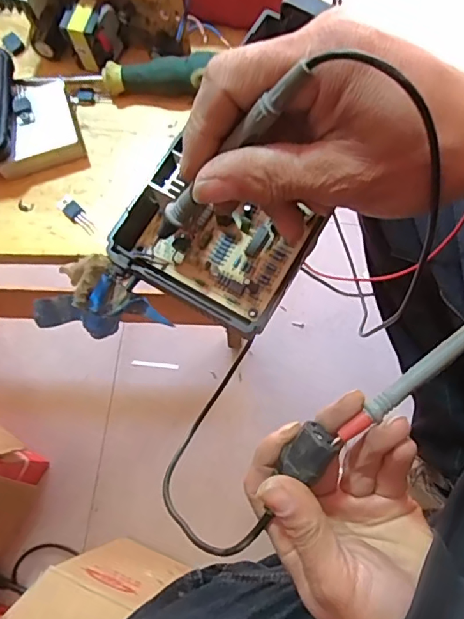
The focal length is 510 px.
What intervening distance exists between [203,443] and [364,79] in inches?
27.15

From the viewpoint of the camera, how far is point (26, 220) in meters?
0.33

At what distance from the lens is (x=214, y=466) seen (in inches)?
31.16

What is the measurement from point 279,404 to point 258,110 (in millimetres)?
680

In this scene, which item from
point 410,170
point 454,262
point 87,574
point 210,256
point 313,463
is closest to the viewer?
point 410,170

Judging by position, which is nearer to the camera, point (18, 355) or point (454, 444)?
point (454, 444)

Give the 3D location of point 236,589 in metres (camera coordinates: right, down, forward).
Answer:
(0.003, 0.185, 0.324)

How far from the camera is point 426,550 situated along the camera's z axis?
27.1cm

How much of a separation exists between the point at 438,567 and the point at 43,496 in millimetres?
742

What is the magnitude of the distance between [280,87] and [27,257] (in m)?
0.20

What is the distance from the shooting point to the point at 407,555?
271 millimetres

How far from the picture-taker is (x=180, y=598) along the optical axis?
12.61 inches

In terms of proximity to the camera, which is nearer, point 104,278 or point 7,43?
point 104,278

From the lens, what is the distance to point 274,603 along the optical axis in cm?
30.8

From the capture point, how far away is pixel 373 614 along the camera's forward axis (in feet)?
0.78

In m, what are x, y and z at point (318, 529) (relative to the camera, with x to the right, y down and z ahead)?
(0.044, 0.112, 0.248)

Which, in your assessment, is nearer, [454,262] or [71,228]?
[71,228]

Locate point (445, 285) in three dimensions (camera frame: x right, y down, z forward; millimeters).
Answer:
(207, -22, 475)

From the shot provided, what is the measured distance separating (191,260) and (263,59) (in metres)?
0.13

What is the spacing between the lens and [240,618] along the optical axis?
299mm

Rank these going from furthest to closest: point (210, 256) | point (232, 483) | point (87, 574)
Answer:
point (232, 483) > point (87, 574) > point (210, 256)

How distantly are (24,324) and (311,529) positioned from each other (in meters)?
0.71

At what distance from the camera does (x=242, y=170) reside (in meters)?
0.21
